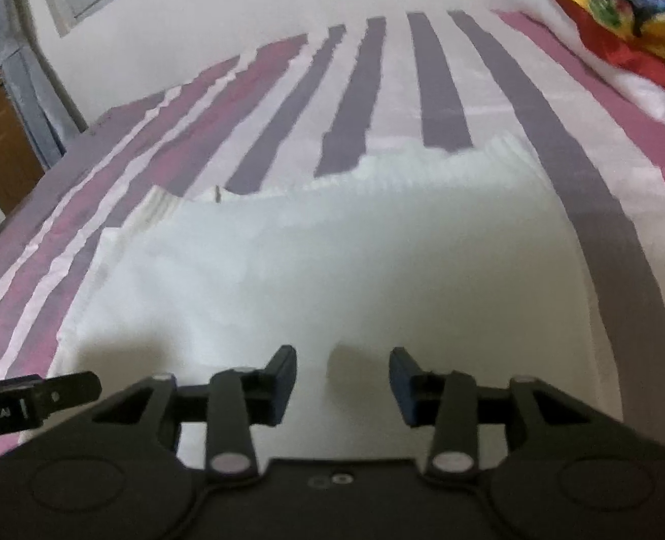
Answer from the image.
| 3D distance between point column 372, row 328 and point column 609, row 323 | 5.4 in. |
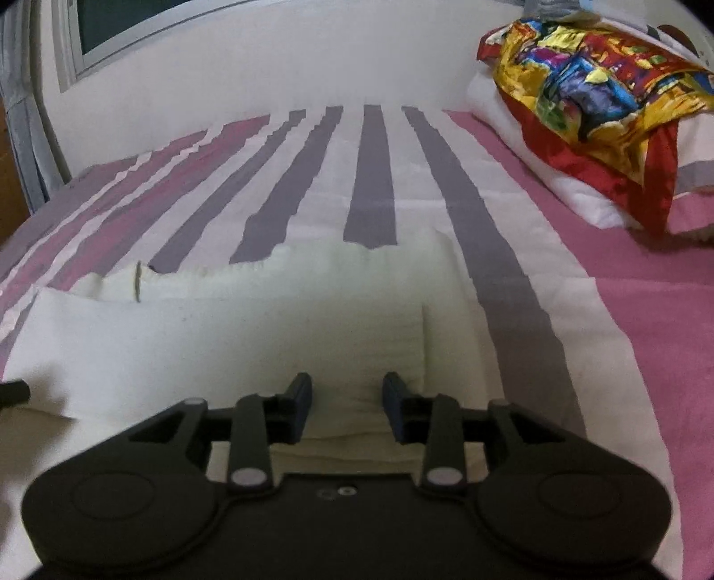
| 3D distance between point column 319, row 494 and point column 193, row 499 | 0.9 in. |
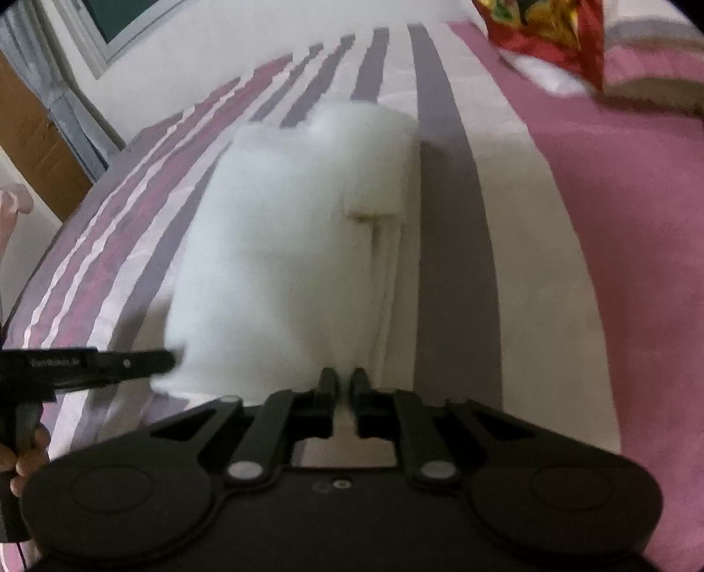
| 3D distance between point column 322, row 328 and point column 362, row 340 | 0.8 in. |
